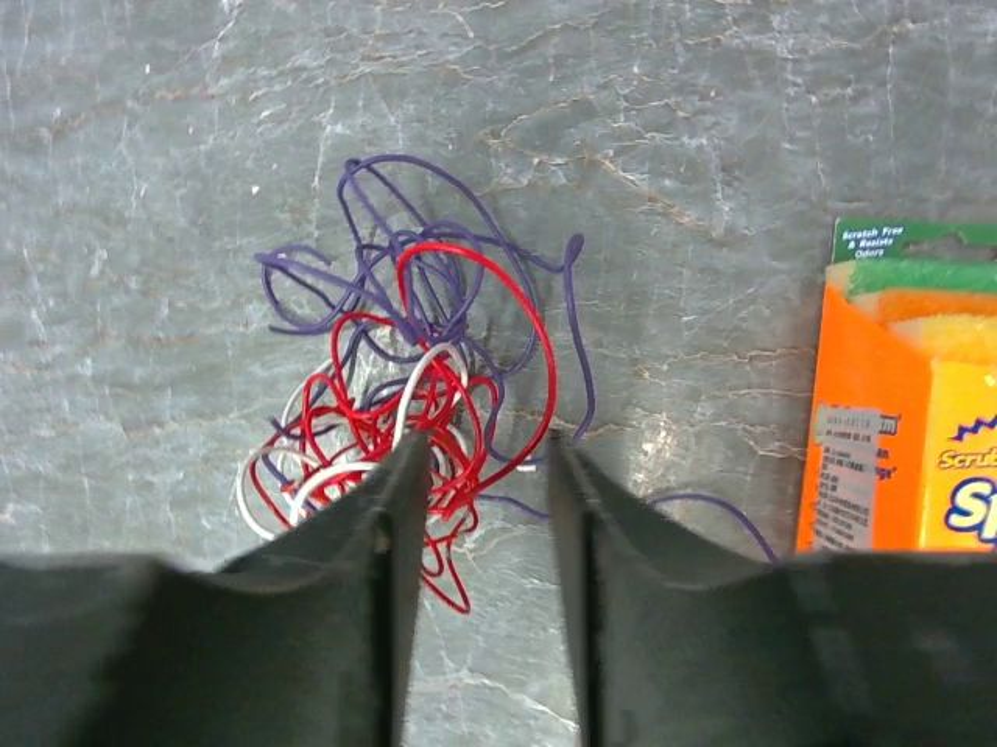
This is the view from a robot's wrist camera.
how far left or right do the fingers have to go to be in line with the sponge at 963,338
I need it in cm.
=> 10.0 to the right
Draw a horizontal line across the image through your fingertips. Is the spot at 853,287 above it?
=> yes
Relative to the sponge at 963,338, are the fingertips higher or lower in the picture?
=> lower
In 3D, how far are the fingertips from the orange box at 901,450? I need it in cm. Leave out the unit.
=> 9.3
